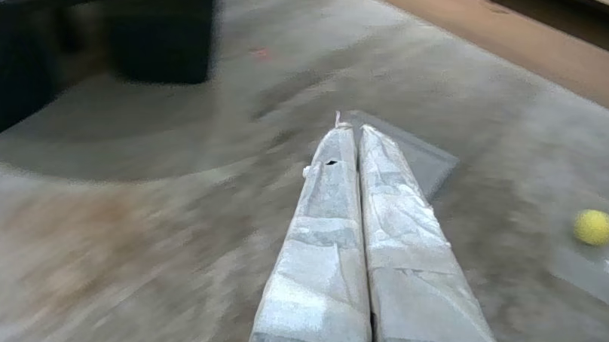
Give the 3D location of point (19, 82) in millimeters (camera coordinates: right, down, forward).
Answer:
(-599, -186, 1022)

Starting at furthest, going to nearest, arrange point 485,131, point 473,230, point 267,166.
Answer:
point 485,131 → point 267,166 → point 473,230

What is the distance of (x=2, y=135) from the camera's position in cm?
104.7

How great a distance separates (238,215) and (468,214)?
456 millimetres

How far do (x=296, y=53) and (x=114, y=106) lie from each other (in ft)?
1.65

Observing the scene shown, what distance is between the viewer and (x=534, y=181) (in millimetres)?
1052

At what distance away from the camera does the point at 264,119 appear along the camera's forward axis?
1.14 m

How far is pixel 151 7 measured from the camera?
1052 millimetres

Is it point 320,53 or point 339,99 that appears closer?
point 339,99

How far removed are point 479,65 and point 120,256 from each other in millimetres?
1067

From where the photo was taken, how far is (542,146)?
3.737 ft

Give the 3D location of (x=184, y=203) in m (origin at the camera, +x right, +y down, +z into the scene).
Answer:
(-0.233, 0.062, 0.950)

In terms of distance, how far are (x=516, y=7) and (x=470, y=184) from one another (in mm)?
928

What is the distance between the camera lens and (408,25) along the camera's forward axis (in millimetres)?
1508

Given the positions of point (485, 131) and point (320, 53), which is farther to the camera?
point (320, 53)

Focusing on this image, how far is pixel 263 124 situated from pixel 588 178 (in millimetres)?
738

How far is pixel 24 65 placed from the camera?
1.01 metres

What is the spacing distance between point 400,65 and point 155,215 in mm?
780

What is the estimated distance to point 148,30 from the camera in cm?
109.6

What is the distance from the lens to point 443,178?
40.79 inches

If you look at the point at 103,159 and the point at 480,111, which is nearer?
the point at 103,159

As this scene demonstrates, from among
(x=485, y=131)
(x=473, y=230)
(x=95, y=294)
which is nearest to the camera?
(x=95, y=294)

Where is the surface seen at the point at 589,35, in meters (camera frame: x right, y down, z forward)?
(0.917, -0.436, 1.546)
